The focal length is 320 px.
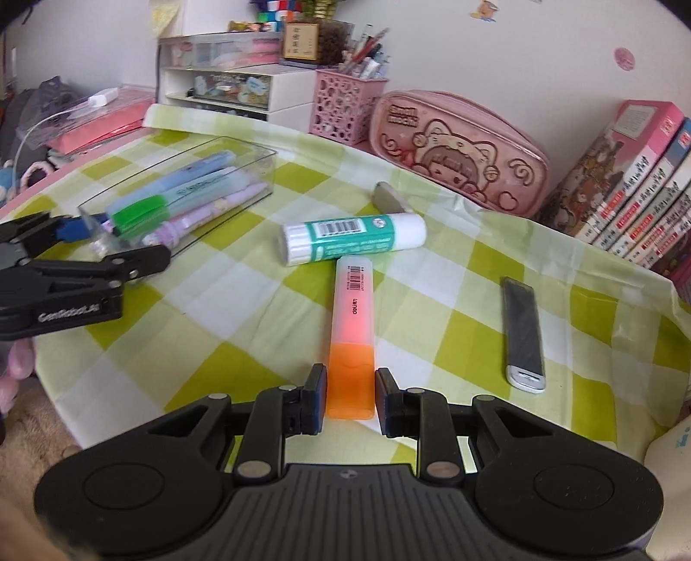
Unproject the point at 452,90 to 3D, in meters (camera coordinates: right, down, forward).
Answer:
(0.140, -0.280, 0.348)

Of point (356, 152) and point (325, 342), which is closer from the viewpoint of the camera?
point (325, 342)

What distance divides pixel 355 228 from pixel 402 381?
0.110 meters

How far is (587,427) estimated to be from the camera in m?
0.166

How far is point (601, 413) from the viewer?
0.572ft

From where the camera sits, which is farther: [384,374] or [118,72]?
[118,72]

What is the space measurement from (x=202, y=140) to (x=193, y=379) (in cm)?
33.8

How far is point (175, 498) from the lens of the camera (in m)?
0.044

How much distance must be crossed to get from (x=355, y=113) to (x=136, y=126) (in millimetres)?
515

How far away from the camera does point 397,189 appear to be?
326 mm

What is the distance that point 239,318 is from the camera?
0.186 meters

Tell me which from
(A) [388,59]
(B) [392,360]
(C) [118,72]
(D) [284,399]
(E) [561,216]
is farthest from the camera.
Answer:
(C) [118,72]

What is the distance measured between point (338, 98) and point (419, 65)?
12.3 centimetres

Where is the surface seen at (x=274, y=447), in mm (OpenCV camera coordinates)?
(-16, 32, 64)

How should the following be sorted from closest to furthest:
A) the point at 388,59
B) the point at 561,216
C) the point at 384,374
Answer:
the point at 384,374 < the point at 561,216 < the point at 388,59

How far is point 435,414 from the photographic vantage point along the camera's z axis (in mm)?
81

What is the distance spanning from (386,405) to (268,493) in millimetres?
59

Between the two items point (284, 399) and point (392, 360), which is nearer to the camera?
point (284, 399)

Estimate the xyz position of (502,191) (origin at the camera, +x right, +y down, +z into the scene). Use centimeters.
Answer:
(17.7, -12.4, 32.4)

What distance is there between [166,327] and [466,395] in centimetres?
18.3

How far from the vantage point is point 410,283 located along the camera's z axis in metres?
0.235

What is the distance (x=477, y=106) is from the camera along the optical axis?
1.073ft

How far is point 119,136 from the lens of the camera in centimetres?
48.9
